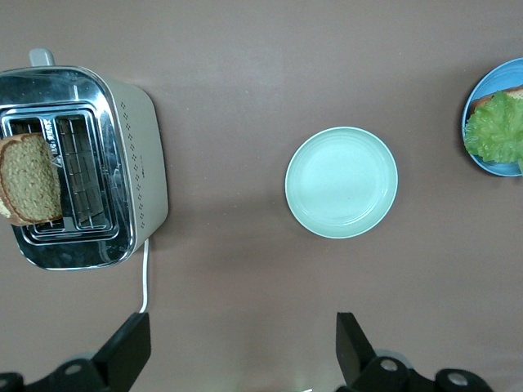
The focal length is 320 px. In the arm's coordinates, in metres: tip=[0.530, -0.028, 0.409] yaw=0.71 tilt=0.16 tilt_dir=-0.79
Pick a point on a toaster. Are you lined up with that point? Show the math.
Toaster: at (96, 122)
Going straight down, the gripper lands at: (255, 178)
Gap right in the picture ~ -0.179 m
Gap up in the picture ~ 0.104 m
Picture right, in the arm's axes = (cos(yaw), sin(yaw)) = (cos(0.71), sin(0.71)) = (0.758, 0.652)
Picture up, in the arm's axes = (-sin(yaw), cos(yaw)) = (-0.652, 0.758)
Move = gap right * picture right + gap up * picture up = -0.179 * (0.758, 0.652) + 0.104 * (-0.652, 0.758) = (-0.203, -0.038) m
Goal = tip + move = (0.530, -0.028) + (-0.203, -0.038) = (0.327, -0.066) m
Distance to move = sqrt((-0.203)**2 + (-0.038)**2) = 0.207 m
Lined up (within 0.02 m)? 0.207 >= 0.02, so no
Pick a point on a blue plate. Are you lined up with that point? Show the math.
Blue plate: at (341, 171)
Going straight down, the gripper lands at: (255, 178)
Gap right in the picture ~ 0.155 m
Gap up in the picture ~ 0.009 m
Picture right, in the arm's axes = (cos(yaw), sin(yaw)) = (cos(0.71), sin(0.71)) = (0.758, 0.652)
Picture up, in the arm's axes = (-sin(yaw), cos(yaw)) = (-0.652, 0.758)
Move = gap right * picture right + gap up * picture up = 0.155 * (0.758, 0.652) + 0.009 * (-0.652, 0.758) = (0.112, 0.108) m
Goal = tip + move = (0.530, -0.028) + (0.112, 0.108) = (0.642, 0.080) m
Distance to move = sqrt(0.112**2 + 0.108**2) = 0.156 m
Lined up (within 0.02 m)? 0.156 >= 0.02, so no
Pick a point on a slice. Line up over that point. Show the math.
Slice: at (29, 189)
Going straight down, the gripper lands at: (255, 178)
Gap right in the picture ~ -0.259 m
Gap up in the picture ~ 0.029 m (measured parallel to the ground, though from here the point appears below the landing spot)
Picture right, in the arm's axes = (cos(yaw), sin(yaw)) = (cos(0.71), sin(0.71)) = (0.758, 0.652)
Picture up, in the arm's axes = (-sin(yaw), cos(yaw)) = (-0.652, 0.758)
Move = gap right * picture right + gap up * picture up = -0.259 * (0.758, 0.652) + 0.029 * (-0.652, 0.758) = (-0.215, -0.147) m
Goal = tip + move = (0.530, -0.028) + (-0.215, -0.147) = (0.315, -0.175) m
Distance to move = sqrt((-0.215)**2 + (-0.147)**2) = 0.260 m
Lined up to begin with (within 0.02 m)? 0.260 >= 0.02, so no
